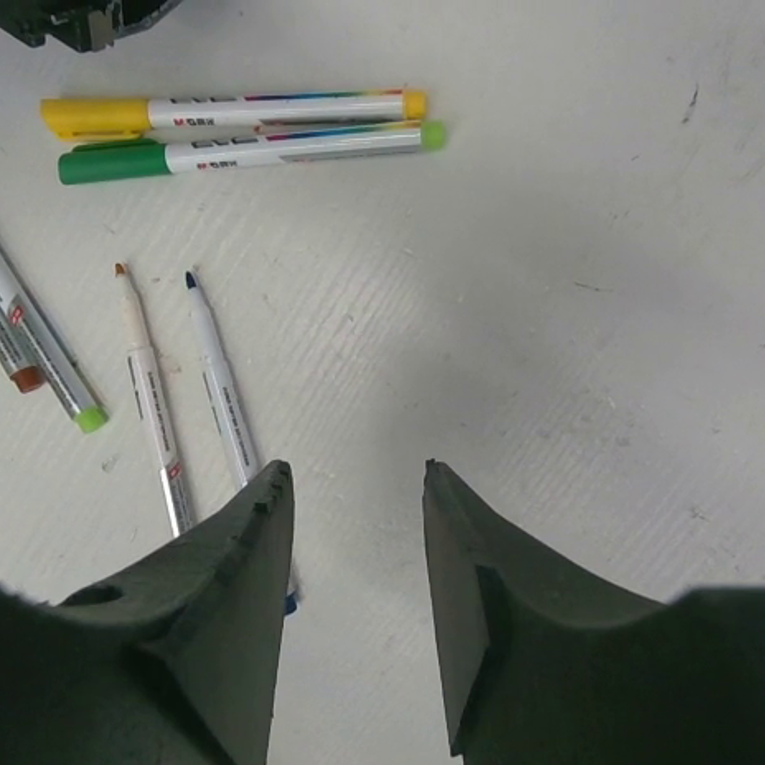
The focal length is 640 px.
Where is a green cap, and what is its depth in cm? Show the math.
Pixel: (140, 157)
Endpoints: (57, 167), (164, 155)
Size in pixels = sqrt((164 - 57)^2 + (167 - 155)^2) = 108 px
Physical size ≈ 4.1 cm
Depth = focal length * physical size / size in pixels = 640 * 4.1 / 108 = 24.3 cm
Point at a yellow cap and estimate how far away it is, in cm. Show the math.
Pixel: (75, 119)
Endpoints: (43, 120), (149, 120)
Size in pixels = 149 - 43 = 106 px
Physical size ≈ 4.0 cm
Depth = focal length * physical size / size in pixels = 640 * 4.0 / 106 = 24.2 cm
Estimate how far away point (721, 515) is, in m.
0.23
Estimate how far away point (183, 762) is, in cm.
6.8
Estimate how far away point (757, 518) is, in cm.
22.7
